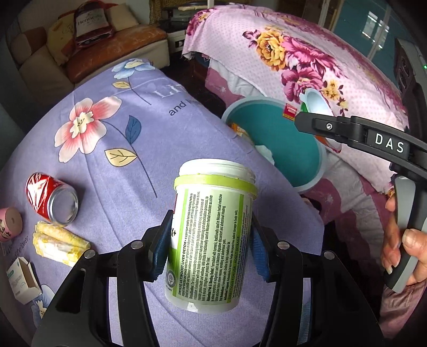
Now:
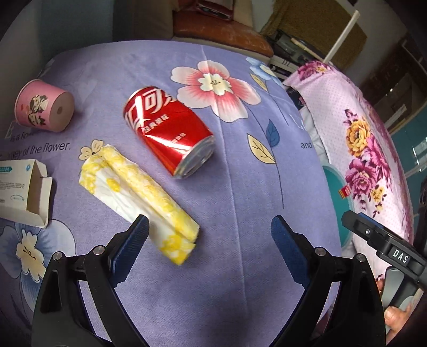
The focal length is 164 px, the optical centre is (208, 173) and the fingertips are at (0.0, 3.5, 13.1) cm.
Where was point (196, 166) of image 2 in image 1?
[72, 210]
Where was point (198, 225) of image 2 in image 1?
[88, 242]
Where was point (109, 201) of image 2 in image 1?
[49, 256]
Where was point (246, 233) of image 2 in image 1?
[126, 240]
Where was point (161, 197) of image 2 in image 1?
[66, 235]
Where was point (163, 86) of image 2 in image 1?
[51, 157]
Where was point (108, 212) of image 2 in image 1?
[54, 263]
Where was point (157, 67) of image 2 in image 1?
[47, 141]
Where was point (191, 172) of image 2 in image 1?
[74, 214]
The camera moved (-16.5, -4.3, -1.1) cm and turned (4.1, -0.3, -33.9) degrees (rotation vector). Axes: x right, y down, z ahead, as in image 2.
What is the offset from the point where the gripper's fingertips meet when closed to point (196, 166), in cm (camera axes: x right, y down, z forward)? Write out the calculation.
In image 1: (72, 210)
Lens distortion: too large to triangulate
Estimated depth ≈ 16.2 cm
Right of the camera = (x - centre x) · depth / focal length = (196 - 208) · 16.2 / 164 = -1.2 cm
Down from the camera = (y - centre y) · depth / focal length = (166 - 173) · 16.2 / 164 = -0.7 cm
Offset = (right, down, depth) - fingertips = (-1.2, -0.7, 16.2) - (0.0, 3.5, 13.1) = (-1.2, -4.2, 3.1) cm
Between the fingers? no
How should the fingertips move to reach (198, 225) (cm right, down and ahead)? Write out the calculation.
In image 1: (88, 242)
Lens distortion: too large to triangulate
Estimated depth ≈ 14.5 cm
Right of the camera ≈ -0.9 cm
Down from the camera ≈ 4.8 cm
Offset = (right, down, depth) - fingertips = (-0.9, 4.8, 14.5) - (0.0, 3.5, 13.1) = (-0.9, 1.3, 1.4) cm
Between the fingers? maybe
